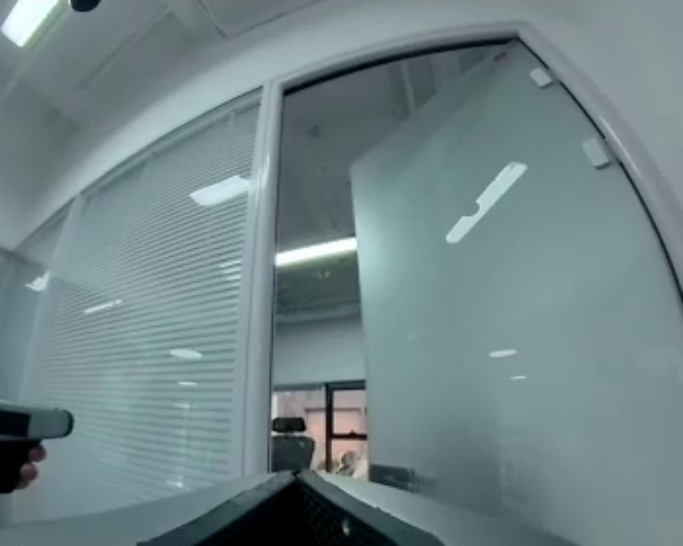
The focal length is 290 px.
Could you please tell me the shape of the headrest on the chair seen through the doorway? It looks roughly rectangular with rounded corners.
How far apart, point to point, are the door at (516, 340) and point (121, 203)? 56.4 inches
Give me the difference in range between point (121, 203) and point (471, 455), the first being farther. 19.3 inches
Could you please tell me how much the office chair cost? Sorry, the photo can't show that.
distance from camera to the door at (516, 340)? 24.5 inches
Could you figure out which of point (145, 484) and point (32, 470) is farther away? point (145, 484)
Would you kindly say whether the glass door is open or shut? The glass door is open.
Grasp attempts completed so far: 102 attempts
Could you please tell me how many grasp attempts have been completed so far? So far, 102 grasp attempts have been completed.
